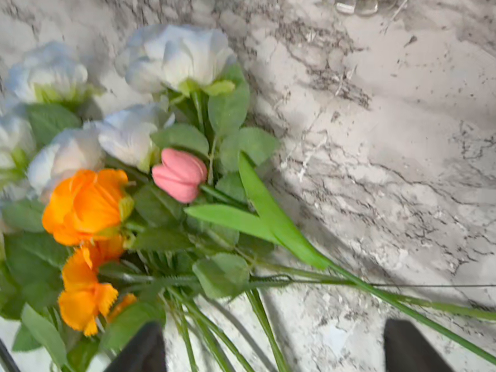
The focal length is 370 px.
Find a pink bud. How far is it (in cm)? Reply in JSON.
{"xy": [179, 175], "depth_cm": 28.8}
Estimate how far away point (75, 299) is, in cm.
28.2
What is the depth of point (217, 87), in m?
0.303
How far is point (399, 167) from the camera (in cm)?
32.2
